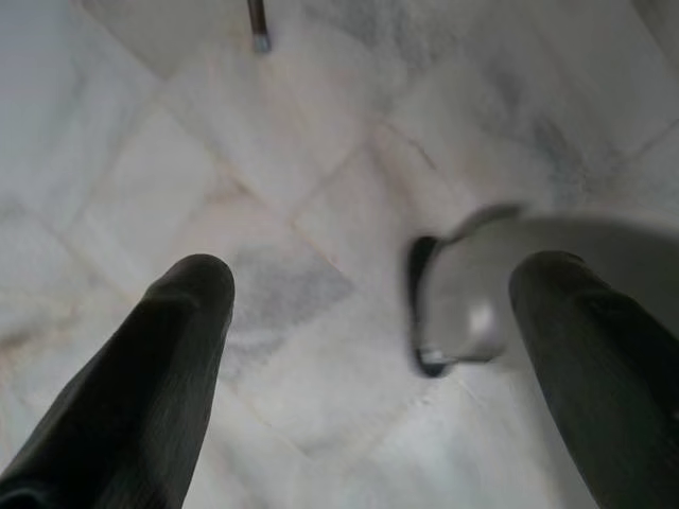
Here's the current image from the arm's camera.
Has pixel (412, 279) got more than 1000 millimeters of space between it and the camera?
nope
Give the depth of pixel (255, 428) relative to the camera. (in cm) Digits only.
62
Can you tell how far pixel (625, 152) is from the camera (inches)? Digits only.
22
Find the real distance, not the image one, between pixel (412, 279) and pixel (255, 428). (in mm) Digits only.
308
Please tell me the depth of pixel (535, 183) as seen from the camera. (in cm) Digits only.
58
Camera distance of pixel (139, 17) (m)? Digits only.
0.59
